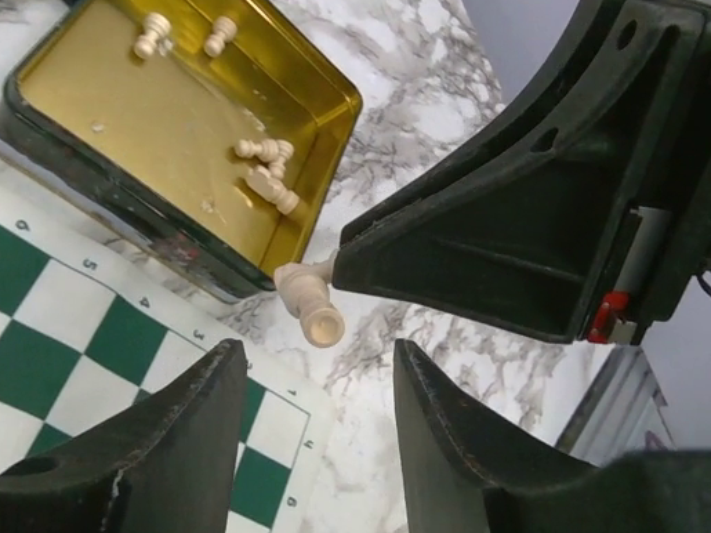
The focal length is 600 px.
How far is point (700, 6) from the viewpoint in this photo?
153 mm

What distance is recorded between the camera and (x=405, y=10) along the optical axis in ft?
1.92

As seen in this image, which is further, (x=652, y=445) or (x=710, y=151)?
(x=652, y=445)

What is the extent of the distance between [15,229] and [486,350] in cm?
39.3

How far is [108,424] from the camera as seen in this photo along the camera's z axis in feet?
0.30

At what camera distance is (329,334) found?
0.19 m

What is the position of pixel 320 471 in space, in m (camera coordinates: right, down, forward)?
(-0.023, 0.134, 0.388)

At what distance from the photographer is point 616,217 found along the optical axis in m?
0.17

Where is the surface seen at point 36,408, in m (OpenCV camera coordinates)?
(-0.153, 0.068, 0.282)

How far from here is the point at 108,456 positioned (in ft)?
0.25

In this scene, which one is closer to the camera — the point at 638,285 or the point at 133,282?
the point at 638,285

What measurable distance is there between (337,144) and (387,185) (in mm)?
104

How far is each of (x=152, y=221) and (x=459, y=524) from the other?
27.8 cm

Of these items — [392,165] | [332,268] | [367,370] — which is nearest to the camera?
[332,268]

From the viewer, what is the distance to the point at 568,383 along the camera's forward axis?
630mm

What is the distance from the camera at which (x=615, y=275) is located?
0.18 meters

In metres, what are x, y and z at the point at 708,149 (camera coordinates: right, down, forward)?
(0.091, -0.030, 0.154)

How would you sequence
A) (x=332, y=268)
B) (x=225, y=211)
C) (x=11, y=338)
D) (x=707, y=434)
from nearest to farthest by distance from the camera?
(x=332, y=268) < (x=11, y=338) < (x=225, y=211) < (x=707, y=434)

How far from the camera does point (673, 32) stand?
0.15 metres

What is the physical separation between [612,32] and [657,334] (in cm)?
65.7

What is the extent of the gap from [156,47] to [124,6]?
0.03 metres

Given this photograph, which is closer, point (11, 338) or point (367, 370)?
point (11, 338)

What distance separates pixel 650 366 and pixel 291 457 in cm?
55.9
